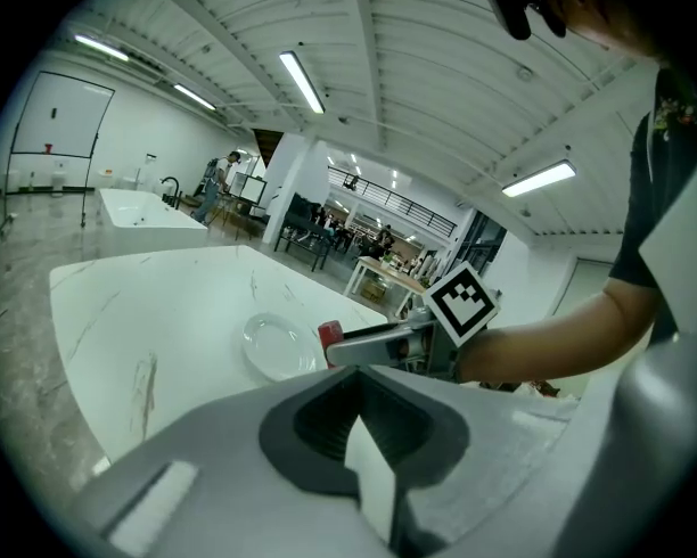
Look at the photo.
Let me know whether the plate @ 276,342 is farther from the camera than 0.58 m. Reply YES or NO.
NO

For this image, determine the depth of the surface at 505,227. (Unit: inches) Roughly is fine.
Maybe 106 in.

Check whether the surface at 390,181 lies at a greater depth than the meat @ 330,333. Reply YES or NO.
YES

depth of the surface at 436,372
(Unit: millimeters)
Close to 155 mm.

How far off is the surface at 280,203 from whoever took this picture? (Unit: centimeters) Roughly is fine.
359 cm.

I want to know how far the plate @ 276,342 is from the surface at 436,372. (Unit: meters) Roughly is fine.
Close to 0.28 m.

